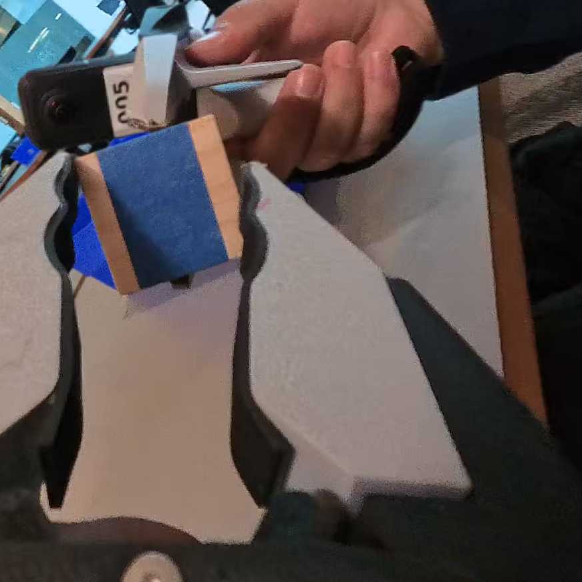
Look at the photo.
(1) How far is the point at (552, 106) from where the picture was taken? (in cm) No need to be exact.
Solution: 147cm
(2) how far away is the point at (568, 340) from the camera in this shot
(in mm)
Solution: 478mm
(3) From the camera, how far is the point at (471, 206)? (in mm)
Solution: 322mm
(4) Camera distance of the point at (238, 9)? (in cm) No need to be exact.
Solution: 23cm
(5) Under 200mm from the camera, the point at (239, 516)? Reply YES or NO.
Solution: NO
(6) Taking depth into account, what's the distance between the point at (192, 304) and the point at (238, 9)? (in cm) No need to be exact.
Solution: 30cm
